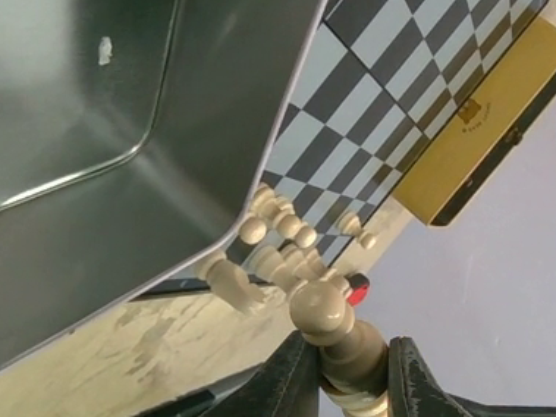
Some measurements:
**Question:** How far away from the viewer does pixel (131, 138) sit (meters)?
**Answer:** 0.227m

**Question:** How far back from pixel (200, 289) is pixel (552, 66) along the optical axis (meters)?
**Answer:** 0.134m

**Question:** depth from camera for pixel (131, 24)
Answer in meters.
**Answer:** 0.191m

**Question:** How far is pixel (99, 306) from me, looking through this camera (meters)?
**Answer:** 0.189m

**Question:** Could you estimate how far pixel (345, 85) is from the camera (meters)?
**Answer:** 0.292m

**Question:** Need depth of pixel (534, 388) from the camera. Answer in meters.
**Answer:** 0.704m

